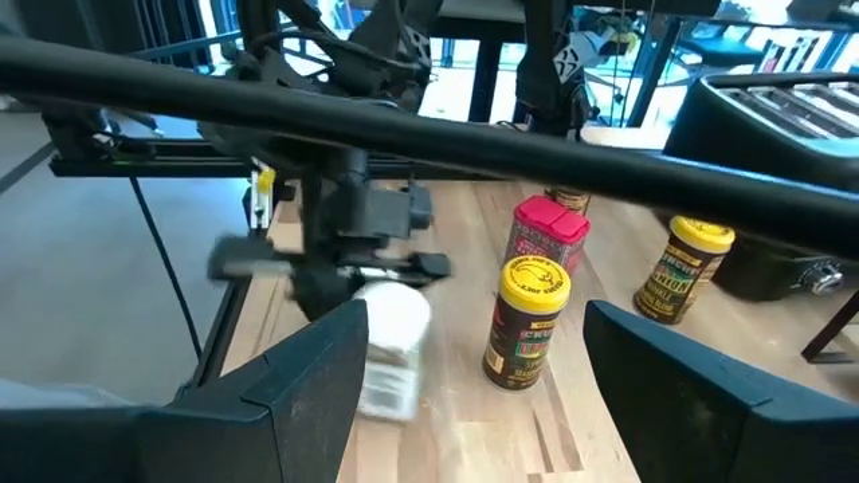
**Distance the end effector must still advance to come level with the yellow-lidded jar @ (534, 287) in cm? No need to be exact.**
17

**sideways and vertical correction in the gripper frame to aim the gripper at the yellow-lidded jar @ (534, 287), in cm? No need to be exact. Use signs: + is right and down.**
6, 8

